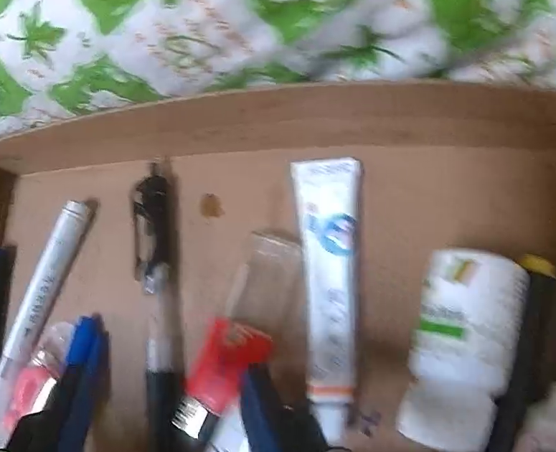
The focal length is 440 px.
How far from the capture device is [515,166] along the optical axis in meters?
0.16

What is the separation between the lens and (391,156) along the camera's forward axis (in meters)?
0.17

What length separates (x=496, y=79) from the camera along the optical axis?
0.14 m

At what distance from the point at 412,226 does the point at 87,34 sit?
0.437 ft

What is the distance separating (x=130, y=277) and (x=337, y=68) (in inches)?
4.80

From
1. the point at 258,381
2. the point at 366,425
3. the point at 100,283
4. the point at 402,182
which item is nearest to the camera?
the point at 258,381

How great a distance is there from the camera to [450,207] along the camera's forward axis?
159 millimetres

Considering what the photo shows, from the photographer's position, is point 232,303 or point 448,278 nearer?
point 448,278

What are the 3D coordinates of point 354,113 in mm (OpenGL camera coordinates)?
(29, 41, -158)

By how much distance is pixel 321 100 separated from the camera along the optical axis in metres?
0.15

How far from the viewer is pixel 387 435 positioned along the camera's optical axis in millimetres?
142

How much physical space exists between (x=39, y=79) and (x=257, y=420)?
0.15 metres

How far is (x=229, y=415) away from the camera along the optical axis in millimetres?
135

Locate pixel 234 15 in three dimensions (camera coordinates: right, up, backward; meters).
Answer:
(-0.010, 0.063, -0.121)

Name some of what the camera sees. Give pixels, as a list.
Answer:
- black clear-barrelled pen [158, 293]

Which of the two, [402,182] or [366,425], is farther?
[402,182]

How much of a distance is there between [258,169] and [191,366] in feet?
0.28

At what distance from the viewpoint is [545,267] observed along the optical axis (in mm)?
133
